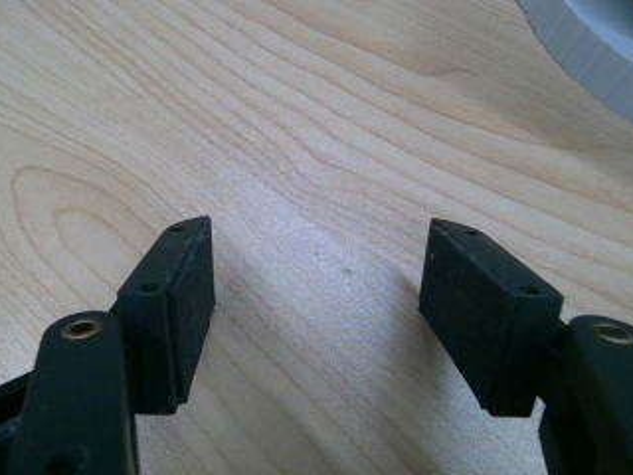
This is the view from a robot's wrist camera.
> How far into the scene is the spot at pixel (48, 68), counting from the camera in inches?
5.6 inches
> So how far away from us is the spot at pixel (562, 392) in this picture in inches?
2.6 inches
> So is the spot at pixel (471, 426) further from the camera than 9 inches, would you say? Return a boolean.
false
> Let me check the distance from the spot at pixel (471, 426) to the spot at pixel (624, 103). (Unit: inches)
4.6 inches
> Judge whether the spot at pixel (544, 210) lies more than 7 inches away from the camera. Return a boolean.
false
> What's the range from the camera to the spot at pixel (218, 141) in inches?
5.2 inches
